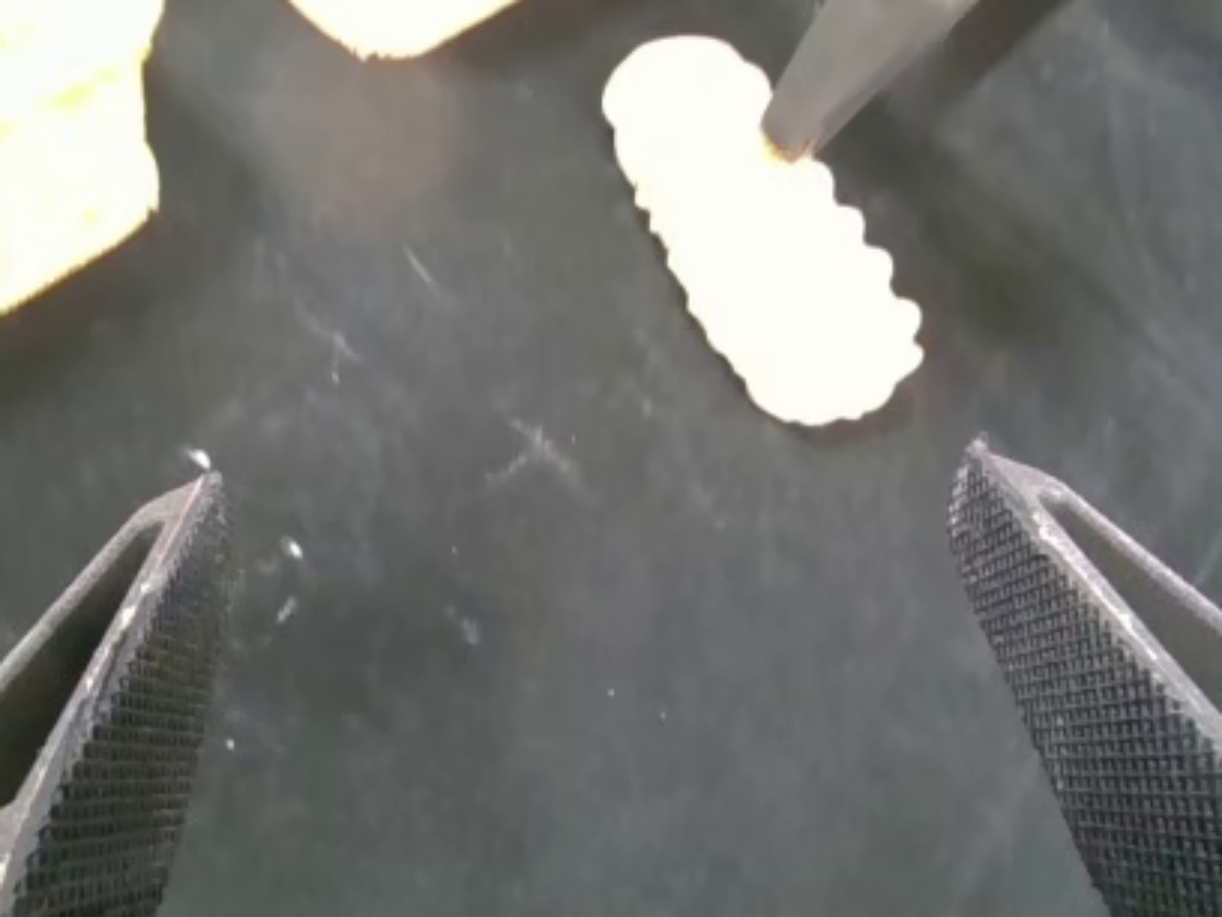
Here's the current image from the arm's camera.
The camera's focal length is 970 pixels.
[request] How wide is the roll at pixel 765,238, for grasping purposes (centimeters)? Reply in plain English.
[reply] To grasp the roll at pixel 765,238, the gripper must open about 6.0 centimeters.
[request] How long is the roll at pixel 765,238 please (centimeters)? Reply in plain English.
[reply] The object referred to as the roll at pixel 765,238 is roughly 14.9 centimeters long.
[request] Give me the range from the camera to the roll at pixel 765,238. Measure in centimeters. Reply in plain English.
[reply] From the lens, the roll at pixel 765,238 is about 31.2 centimeters away.
